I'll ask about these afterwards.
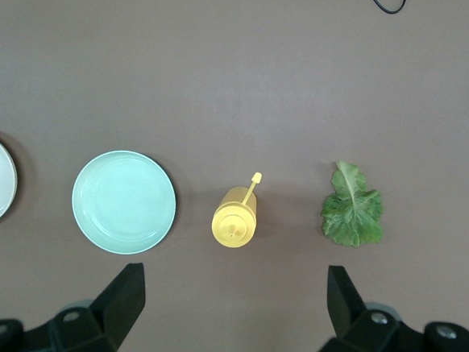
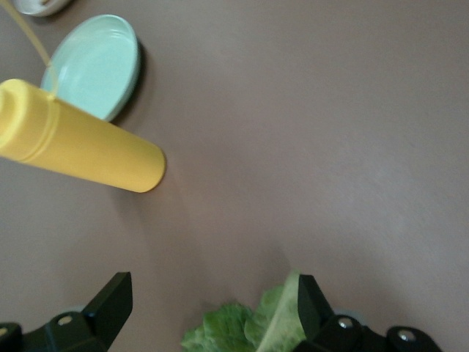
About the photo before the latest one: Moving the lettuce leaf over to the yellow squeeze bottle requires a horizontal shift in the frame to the left.
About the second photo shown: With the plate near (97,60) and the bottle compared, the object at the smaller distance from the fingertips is the bottle.
